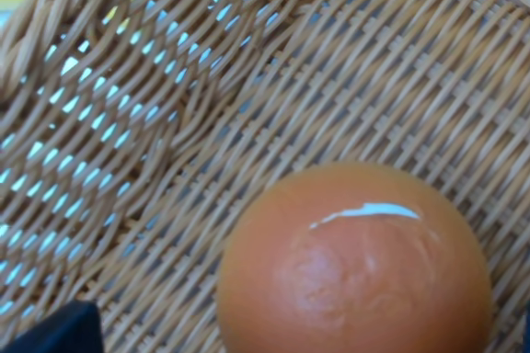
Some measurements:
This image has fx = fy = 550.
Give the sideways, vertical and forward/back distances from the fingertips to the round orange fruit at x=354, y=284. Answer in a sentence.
Go 0.008 metres to the right, 0.013 metres up and 0.004 metres back.
